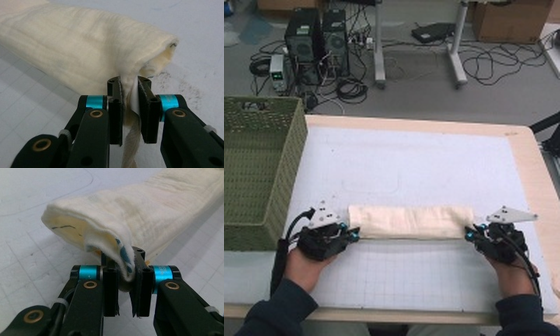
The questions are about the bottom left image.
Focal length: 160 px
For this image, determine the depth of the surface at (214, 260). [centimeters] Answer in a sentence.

The z-distance from the camera to the surface at (214, 260) is 16.7 cm.

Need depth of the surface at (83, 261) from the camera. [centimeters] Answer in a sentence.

The surface at (83, 261) sits 13.9 cm from the camera.

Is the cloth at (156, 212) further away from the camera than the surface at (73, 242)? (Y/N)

Y

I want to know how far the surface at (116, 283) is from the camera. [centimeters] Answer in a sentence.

The estimated depth of the surface at (116, 283) from the camera is 8.1 cm.

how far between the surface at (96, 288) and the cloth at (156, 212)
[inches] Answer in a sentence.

Measured in 3D, the distance from the surface at (96, 288) to the cloth at (156, 212) is 4.1 in.

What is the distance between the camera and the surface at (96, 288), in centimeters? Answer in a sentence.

The distance from the camera to the surface at (96, 288) is 6.8 cm.

